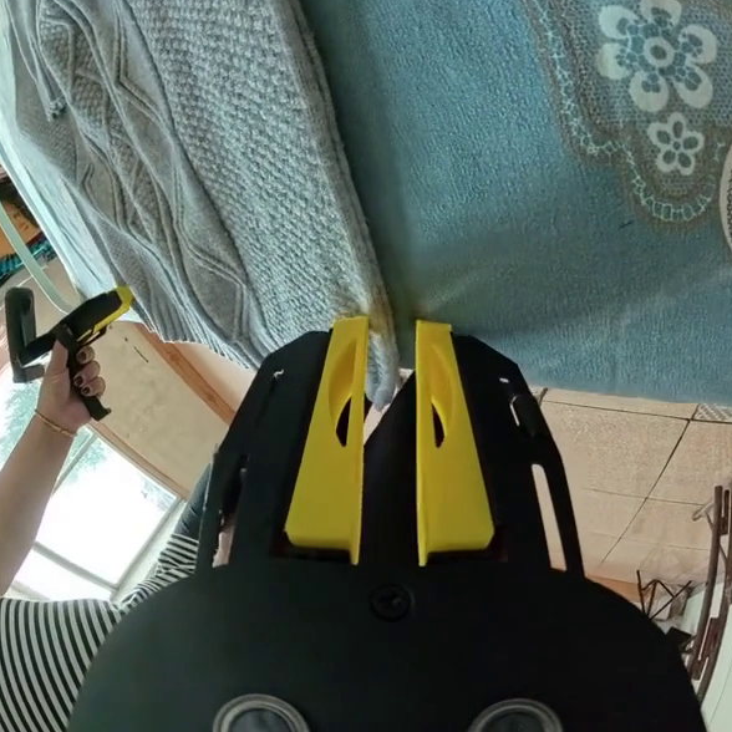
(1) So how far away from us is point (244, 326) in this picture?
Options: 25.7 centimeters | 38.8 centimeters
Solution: 25.7 centimeters
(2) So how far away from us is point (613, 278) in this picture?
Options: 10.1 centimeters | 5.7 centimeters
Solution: 10.1 centimeters
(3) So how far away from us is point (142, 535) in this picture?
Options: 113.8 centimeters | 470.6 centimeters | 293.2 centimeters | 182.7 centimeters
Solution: 293.2 centimeters
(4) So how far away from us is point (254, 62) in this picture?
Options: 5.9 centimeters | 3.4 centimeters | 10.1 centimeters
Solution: 10.1 centimeters
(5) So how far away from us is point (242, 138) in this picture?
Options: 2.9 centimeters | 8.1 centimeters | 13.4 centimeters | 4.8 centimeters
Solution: 13.4 centimeters
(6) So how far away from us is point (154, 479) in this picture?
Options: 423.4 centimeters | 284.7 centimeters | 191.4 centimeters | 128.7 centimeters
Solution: 284.7 centimeters
